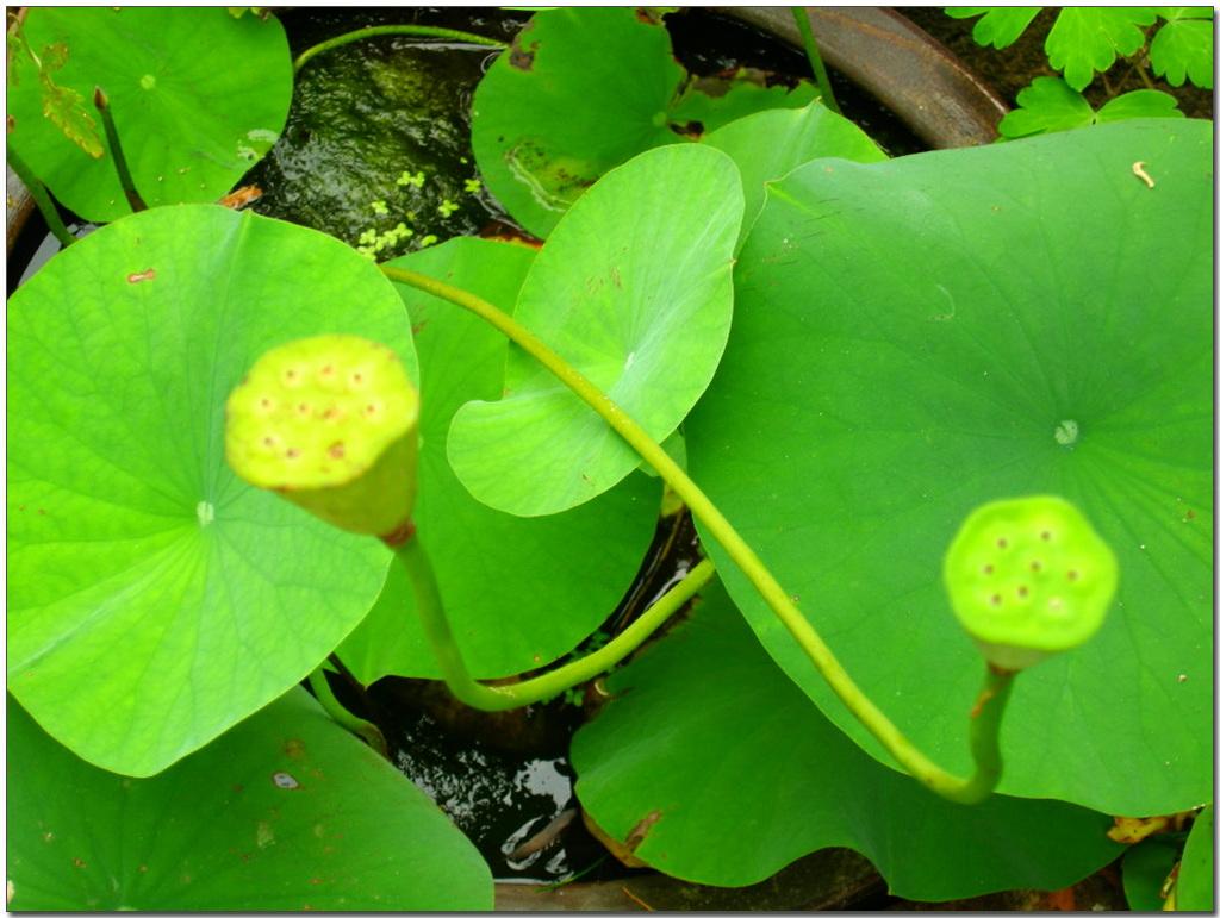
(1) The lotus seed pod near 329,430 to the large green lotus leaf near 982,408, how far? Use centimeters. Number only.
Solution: 38
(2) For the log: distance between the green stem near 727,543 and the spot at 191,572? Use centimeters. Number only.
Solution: 29
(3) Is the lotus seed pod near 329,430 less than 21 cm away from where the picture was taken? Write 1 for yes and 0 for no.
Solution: 0
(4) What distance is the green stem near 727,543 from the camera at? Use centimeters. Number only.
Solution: 56
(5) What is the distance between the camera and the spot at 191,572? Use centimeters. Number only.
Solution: 65
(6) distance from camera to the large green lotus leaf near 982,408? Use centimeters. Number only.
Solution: 66
